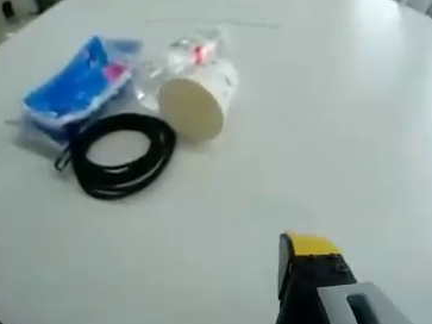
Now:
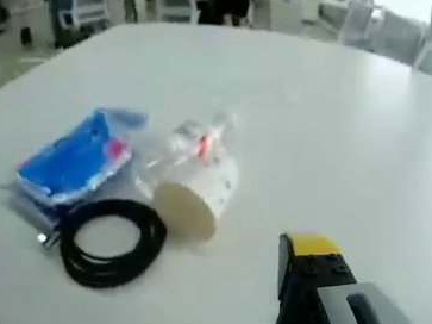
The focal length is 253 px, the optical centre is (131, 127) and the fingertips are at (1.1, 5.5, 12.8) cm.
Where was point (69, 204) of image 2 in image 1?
[77, 122]
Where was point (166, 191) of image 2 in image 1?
[170, 88]
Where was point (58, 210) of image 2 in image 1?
[67, 130]
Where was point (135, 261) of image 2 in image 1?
[148, 165]
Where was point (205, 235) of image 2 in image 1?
[213, 131]
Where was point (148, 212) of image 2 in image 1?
[154, 122]
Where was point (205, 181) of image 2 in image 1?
[206, 76]
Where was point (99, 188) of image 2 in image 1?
[104, 107]
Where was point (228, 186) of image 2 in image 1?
[229, 84]
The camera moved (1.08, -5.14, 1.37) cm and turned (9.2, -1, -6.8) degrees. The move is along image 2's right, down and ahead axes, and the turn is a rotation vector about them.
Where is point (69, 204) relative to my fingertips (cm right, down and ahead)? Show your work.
Same point in image 1: (77, 122)
Lens distortion: too large to triangulate
Depth by eye ≈ 26.6 cm
Right of the camera ≈ -6.8 cm
Down from the camera ≈ 8.5 cm
From the fingertips = (right, down, depth) - fingertips = (-6.8, 8.5, 26.6) - (1.1, 5.5, 12.8) = (-7.9, 3.0, 13.8) cm
Would closing now pinch that exact spot? no
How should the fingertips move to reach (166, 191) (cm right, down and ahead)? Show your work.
Same point in image 1: (170, 88)
Lens distortion: small
Without the rotation = (170, 88) rotated by (-9.2, 1, 6.8) degrees = (176, 134)
Shift in y = 134 - 191 = -57 px
Pixels from centre = 134 - 127 = 7 px
Depth = (focal length × move down - pixels from centre × move ahead) / shift = (253 × (-5.14) - 7 × 1.37) / (-57) = (-1300.42 - 9.59) / (-57) = -1310.01 / (-57) = 23.0 cm
Right of the camera ≈ 3.2 cm
Down from the camera ≈ 6.0 cm
From the fingertips = (right, down, depth) - fingertips = (3.2, 6.0, 23.0) - (1.1, 5.5, 12.8) = (2.1, 0.5, 10.2) cm
Would closing now pinch that exact spot? no
